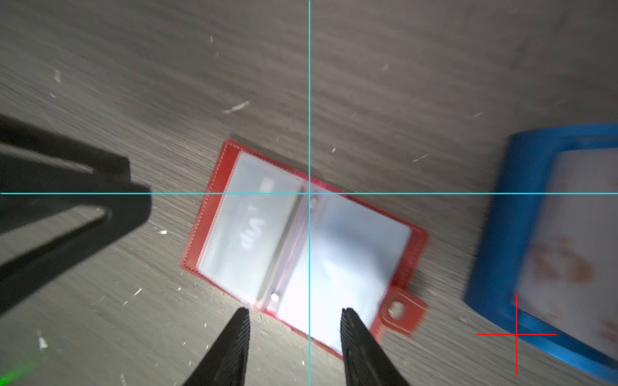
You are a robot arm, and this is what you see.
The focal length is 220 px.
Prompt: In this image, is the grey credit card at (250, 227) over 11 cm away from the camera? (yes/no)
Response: yes

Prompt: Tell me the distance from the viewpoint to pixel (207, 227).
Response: 17.5 cm

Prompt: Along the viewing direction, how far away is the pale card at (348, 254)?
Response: 15.4 cm

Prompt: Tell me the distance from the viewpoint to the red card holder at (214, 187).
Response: 17.4 cm

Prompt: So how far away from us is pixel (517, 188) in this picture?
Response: 12.6 cm

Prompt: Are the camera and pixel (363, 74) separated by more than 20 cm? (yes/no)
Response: no

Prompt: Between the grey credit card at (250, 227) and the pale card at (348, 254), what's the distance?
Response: 7.5 cm

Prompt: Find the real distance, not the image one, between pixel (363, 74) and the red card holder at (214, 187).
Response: 13.6 cm

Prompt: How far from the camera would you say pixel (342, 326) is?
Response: 8.8 cm

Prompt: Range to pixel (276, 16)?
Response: 16.3 cm

